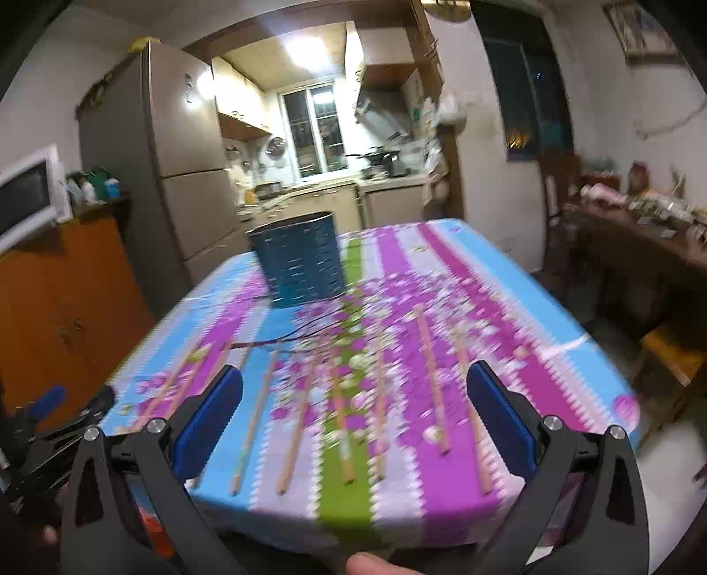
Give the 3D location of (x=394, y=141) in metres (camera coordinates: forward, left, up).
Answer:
(2.442, -0.402, 1.544)

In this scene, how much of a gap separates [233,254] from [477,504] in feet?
4.588

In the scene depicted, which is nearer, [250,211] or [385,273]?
[385,273]

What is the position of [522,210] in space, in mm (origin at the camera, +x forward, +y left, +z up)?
(1541, -1144, 564)

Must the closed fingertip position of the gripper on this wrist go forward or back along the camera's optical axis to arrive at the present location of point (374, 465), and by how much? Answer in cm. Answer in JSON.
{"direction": "forward", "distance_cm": 6.3}

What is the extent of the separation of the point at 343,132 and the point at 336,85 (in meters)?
0.722

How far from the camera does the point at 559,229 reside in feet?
4.932

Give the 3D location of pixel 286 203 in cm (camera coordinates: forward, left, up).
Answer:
(278.9, 75.7, 97.3)

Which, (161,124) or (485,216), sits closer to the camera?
(161,124)

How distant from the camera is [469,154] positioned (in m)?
1.375

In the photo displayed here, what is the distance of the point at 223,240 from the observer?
1212 mm

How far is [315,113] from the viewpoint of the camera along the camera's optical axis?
10.210 ft

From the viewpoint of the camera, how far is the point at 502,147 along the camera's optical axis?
1.359 metres

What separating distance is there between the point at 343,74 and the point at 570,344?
12.990 ft

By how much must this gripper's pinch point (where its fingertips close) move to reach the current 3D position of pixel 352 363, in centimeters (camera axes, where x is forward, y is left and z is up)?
(18.6, 0.4, -4.8)

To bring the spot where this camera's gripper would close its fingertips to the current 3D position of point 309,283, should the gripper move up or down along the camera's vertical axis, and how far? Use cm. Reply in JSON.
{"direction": "up", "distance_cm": 5.3}

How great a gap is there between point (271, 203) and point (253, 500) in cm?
245.0

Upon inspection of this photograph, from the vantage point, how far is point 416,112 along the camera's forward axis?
1.831 m

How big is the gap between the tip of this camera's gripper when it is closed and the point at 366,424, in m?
0.136

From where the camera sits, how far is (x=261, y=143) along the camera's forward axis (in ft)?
10.214

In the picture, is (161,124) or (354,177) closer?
(161,124)

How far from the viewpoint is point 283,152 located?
10.555 ft

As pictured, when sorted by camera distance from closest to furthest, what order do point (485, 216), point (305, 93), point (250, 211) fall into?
1. point (485, 216)
2. point (250, 211)
3. point (305, 93)

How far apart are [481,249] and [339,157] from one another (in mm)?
3403

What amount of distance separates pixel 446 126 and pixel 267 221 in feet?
4.983

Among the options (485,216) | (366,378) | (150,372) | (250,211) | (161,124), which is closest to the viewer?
(366,378)

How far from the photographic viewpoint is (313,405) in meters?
0.266
